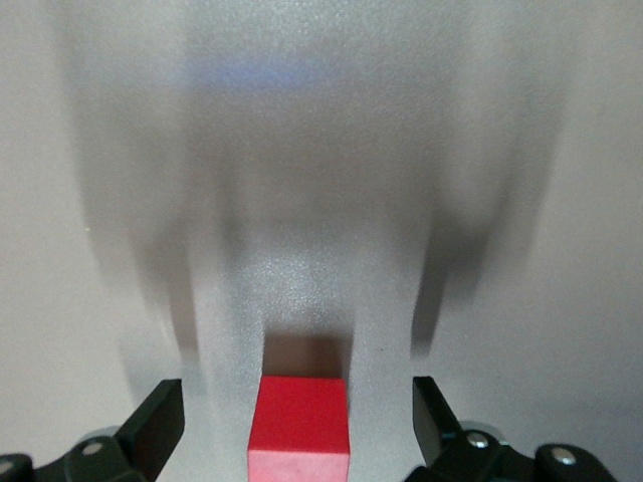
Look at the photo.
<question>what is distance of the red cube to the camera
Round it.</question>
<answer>Depth: 13 centimetres.</answer>
